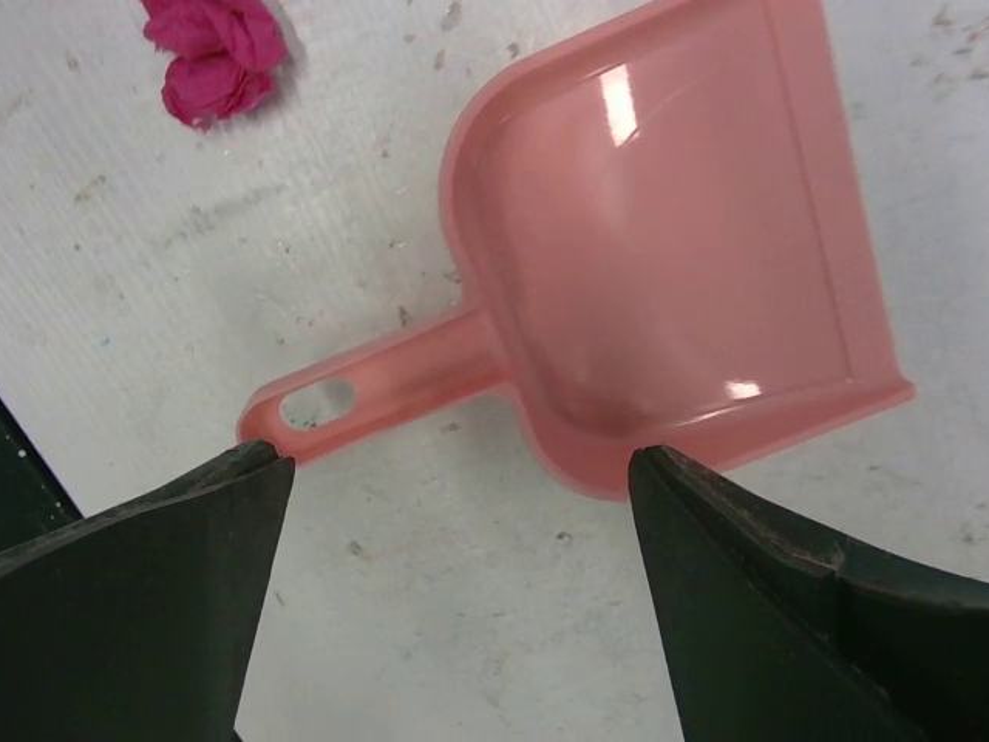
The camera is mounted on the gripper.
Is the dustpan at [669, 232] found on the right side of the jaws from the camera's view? Yes
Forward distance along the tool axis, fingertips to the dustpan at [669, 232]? That'd be 9.1 cm.
